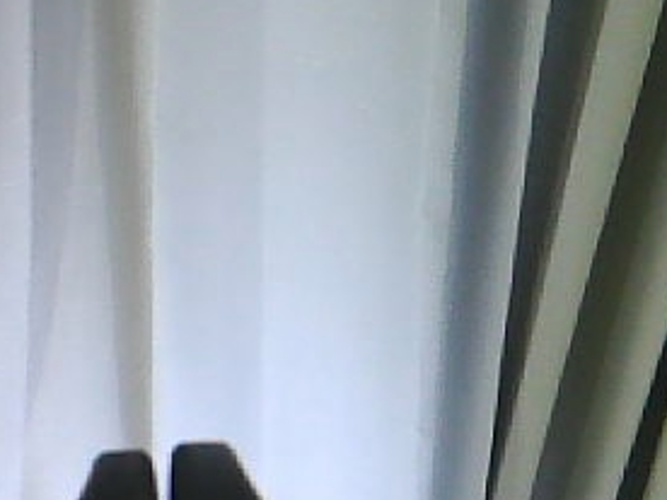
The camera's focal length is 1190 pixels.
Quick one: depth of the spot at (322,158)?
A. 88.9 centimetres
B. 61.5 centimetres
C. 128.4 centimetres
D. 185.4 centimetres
A. 88.9 centimetres
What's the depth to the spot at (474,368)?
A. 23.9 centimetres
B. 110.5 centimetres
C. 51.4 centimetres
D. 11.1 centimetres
B. 110.5 centimetres
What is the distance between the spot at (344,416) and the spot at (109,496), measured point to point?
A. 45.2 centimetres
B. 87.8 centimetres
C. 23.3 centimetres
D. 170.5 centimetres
B. 87.8 centimetres
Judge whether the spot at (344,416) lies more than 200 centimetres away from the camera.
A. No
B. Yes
A. No
